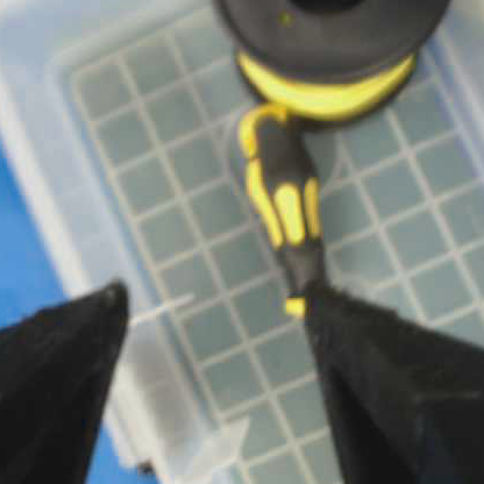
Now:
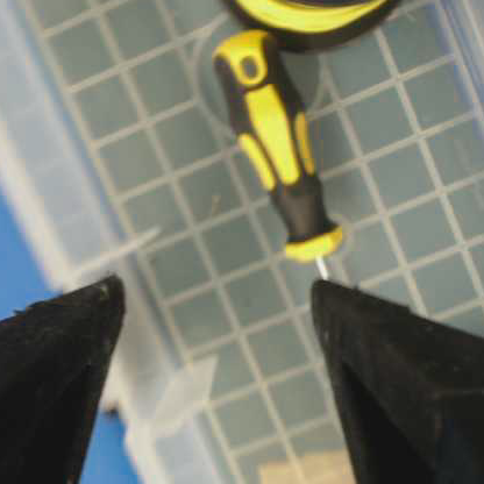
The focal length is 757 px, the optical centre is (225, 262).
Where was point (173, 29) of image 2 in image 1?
[206, 116]
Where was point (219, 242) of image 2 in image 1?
[248, 307]
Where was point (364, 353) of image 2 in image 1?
on the gripper
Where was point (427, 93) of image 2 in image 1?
[437, 164]
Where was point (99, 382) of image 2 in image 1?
on the gripper
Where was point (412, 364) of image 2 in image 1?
on the gripper
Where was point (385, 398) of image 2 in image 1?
on the gripper
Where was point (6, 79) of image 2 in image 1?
[56, 161]
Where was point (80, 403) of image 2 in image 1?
on the gripper
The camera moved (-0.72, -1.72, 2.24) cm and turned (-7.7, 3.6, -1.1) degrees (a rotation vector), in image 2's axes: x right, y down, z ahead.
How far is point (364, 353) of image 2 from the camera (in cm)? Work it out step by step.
In image 1: it moves with the camera, so can't triangulate
Estimated depth ≈ 11.7 cm
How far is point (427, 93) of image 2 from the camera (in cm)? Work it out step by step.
In image 1: (437, 164)
Lens distortion: small
With the camera's turn undone = (437, 164) rotated by (7.7, -3.6, 1.1) degrees = (394, 64)
Parallax in x = 394 - 427 = -33 px
Pixels from centre = 394 - 225 = 169 px
Depth = (focal length × move right - pixels from centre × move ahead) / parallax = (757 × (-0.72) - 169 × 2.24) / (-33) = (-545.04 - 378.56) / (-33) = -923.6 / (-33) = 28.0 cm
